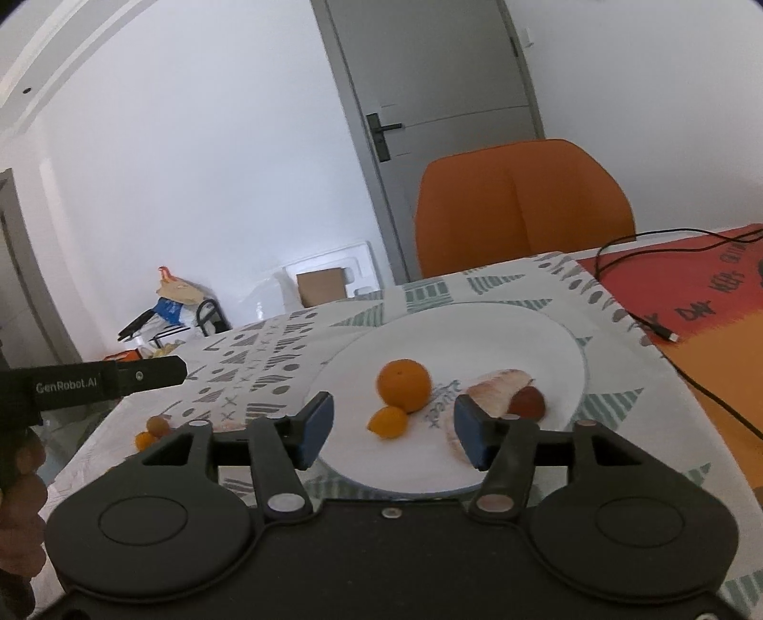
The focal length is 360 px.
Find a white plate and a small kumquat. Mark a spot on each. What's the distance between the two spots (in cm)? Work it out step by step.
White plate: pixel (524, 334), depth ≈ 28.0 cm
Small kumquat: pixel (387, 422), depth ≈ 24.5 cm
Offset in the image plane ≈ 12.7 cm
Depth offset = 28.0 - 24.5 = 3.5 cm
Total distance = √(offset in the image plane² + depth offset²) = √(12.7² + 3.5²) = 13.2 cm
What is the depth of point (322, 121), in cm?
147.9
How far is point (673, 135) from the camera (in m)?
0.604
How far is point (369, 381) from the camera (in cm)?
30.2
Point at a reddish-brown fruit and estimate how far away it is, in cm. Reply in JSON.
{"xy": [527, 403], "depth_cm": 22.1}
